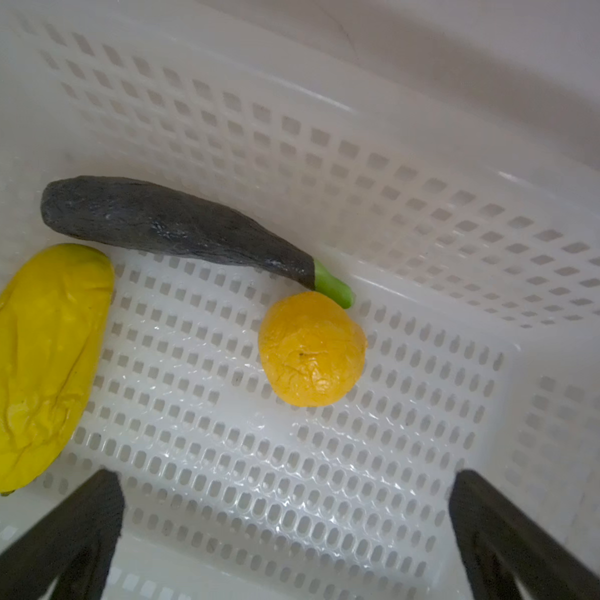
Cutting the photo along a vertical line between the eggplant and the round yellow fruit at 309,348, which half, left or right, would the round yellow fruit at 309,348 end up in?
right
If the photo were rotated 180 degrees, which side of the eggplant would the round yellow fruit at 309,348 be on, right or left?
left
